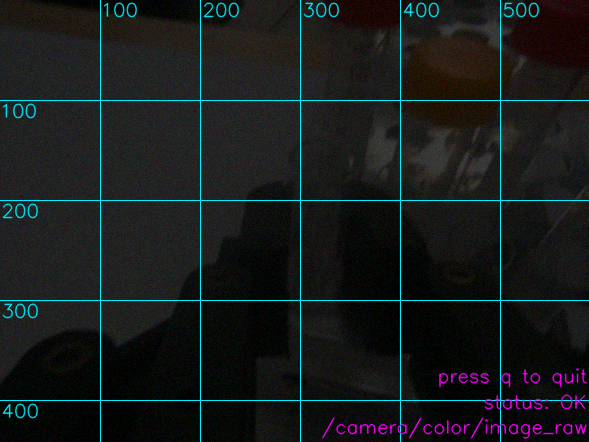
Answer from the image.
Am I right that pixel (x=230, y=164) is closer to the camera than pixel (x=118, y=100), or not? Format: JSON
{"result": true}
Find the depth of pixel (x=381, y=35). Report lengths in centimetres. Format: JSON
{"result_cm": 10.3}
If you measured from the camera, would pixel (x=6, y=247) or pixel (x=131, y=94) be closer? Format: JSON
{"result": "pixel (x=6, y=247)"}
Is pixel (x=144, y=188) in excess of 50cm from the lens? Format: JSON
{"result": false}
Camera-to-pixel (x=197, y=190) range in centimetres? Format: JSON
{"result_cm": 23.7}
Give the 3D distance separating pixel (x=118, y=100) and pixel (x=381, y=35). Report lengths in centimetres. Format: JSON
{"result_cm": 25.6}
